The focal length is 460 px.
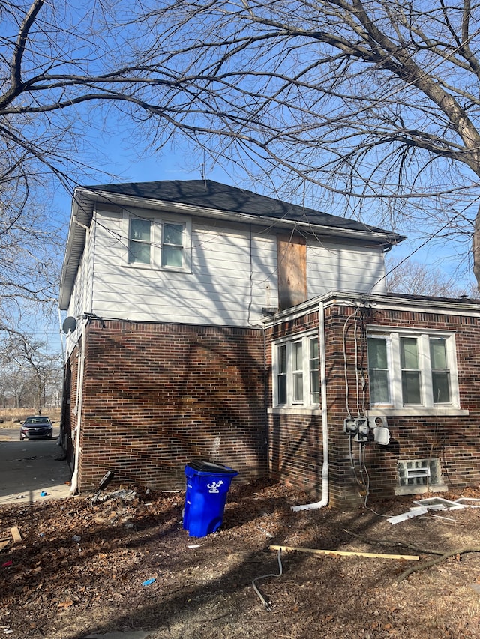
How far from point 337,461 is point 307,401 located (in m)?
1.56

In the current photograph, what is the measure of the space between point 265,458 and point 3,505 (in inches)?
208

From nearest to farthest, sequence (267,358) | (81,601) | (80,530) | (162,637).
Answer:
(162,637), (81,601), (80,530), (267,358)

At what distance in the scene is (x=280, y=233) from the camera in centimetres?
1138

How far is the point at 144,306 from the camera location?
32.0 ft

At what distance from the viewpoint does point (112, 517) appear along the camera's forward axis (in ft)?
24.2

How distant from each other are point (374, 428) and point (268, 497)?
243cm

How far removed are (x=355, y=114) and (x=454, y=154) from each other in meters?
2.04

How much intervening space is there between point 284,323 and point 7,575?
665 centimetres

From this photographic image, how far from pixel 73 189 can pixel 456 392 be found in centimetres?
771

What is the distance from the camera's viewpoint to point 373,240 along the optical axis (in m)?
12.2

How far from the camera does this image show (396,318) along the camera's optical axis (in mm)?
8781

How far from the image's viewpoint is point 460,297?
12875mm

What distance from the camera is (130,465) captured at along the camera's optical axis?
9.11m

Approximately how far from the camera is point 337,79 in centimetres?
694

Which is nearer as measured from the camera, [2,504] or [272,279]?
[2,504]

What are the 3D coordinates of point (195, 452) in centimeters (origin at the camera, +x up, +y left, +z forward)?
(-279, 94, 973)

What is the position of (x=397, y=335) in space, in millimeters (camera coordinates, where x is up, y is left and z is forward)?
(-298, -2990, 8773)

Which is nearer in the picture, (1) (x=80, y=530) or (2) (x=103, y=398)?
(1) (x=80, y=530)

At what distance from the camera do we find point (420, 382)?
8875 millimetres

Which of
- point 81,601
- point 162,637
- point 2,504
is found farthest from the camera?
point 2,504

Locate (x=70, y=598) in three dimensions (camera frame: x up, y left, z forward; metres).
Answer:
(-2.72, 1.65, 4.51)

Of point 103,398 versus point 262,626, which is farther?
point 103,398
